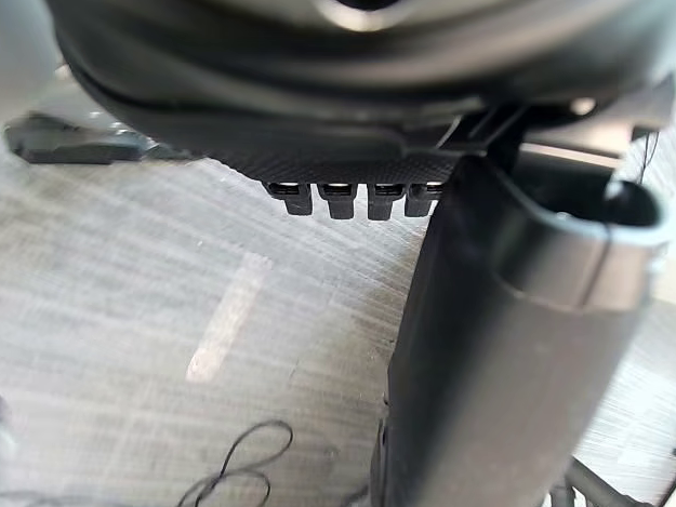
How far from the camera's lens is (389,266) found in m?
0.765

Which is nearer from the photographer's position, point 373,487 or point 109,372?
point 373,487

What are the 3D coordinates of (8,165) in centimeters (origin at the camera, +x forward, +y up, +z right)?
(48.1, 12.4, -46.8)

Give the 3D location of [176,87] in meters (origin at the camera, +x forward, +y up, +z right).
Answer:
(0.044, 0.022, -0.021)

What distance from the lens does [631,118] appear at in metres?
0.039

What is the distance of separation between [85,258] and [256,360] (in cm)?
35.7

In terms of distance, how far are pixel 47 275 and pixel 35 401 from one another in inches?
9.14

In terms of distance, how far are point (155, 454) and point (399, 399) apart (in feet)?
2.677

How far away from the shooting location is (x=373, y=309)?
2.560 ft

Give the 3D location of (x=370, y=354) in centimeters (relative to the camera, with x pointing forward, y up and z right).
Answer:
(81.1, -25.9, 8.6)

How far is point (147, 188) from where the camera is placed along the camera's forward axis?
55.1 centimetres

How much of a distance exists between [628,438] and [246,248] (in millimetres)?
1863

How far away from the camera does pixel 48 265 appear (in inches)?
20.78

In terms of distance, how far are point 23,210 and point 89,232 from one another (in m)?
0.086

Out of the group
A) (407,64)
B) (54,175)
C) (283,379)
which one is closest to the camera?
(407,64)

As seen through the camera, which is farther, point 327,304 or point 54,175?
point 327,304

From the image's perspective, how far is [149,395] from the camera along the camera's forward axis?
633mm

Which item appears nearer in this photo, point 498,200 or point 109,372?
point 498,200

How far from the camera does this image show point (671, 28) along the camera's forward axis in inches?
1.23

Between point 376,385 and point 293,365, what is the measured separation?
0.254 metres

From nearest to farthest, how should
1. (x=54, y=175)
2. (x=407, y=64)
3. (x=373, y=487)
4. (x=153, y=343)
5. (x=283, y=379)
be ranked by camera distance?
(x=407, y=64) → (x=373, y=487) → (x=54, y=175) → (x=153, y=343) → (x=283, y=379)

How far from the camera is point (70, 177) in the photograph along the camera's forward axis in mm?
512

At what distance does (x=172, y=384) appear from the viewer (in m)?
0.645
